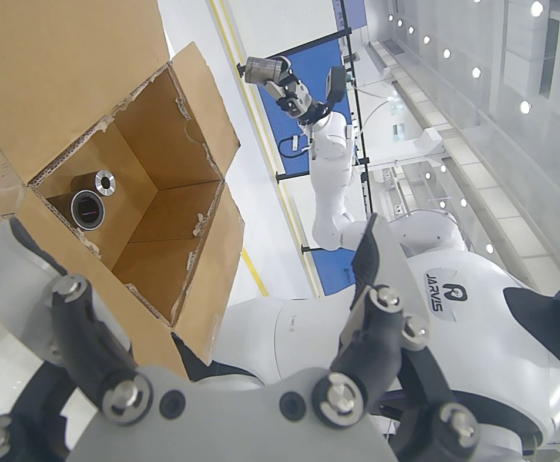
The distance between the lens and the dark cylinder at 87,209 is 32 centimetres.
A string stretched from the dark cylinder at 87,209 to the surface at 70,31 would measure 21 centimetres.
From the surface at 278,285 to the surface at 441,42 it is 607 centimetres.
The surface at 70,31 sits 18 centimetres from the camera.
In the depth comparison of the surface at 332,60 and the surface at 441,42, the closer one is the surface at 332,60.
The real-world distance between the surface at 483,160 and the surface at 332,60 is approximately 460 centimetres.
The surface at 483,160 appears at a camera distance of 574 centimetres.
